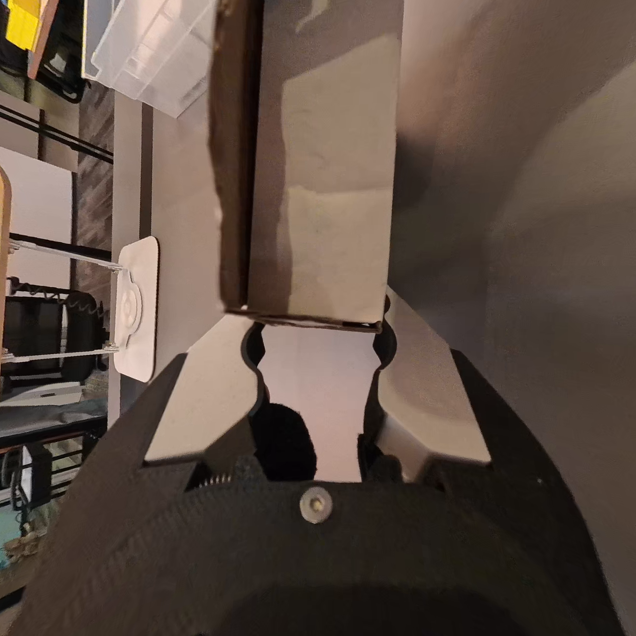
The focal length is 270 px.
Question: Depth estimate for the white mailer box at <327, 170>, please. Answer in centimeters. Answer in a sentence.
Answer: The range from the camera to the white mailer box at <327, 170> is 9.5 cm.

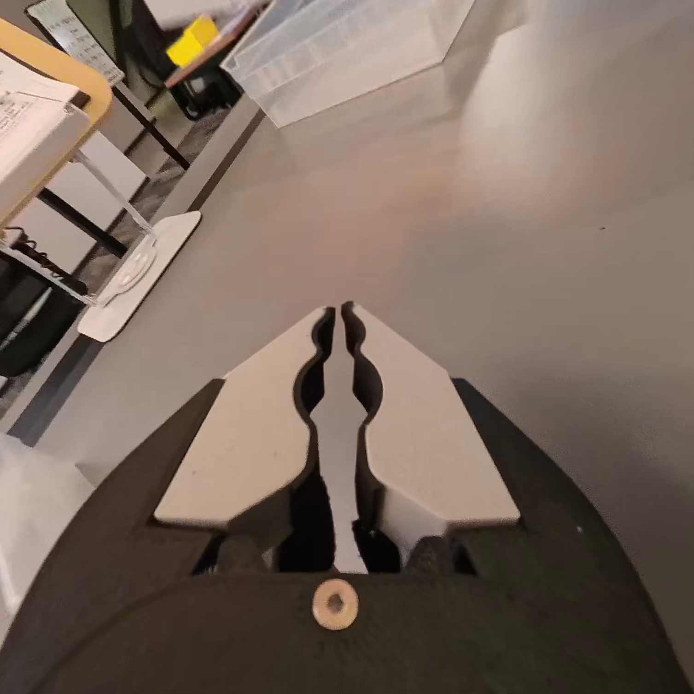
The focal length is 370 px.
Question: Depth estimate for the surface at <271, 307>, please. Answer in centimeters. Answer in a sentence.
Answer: The range from the camera to the surface at <271, 307> is 31.6 cm.

